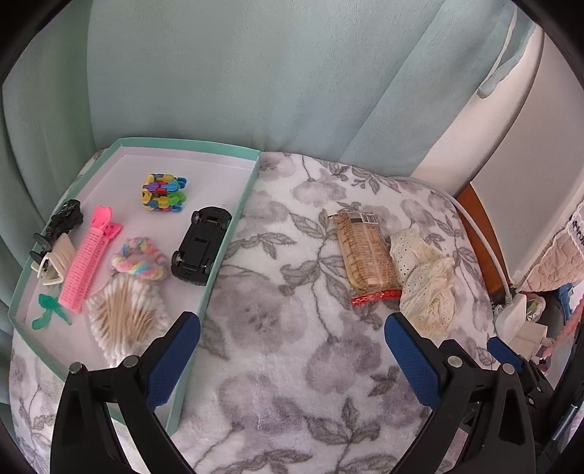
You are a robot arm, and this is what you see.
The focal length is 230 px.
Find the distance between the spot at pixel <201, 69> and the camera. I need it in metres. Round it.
Roughly 0.17 m
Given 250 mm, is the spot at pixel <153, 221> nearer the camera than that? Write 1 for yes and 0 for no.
1
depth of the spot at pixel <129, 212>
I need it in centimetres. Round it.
Roughly 20 cm
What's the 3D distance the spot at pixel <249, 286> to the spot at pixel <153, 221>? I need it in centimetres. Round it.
Roughly 12 cm
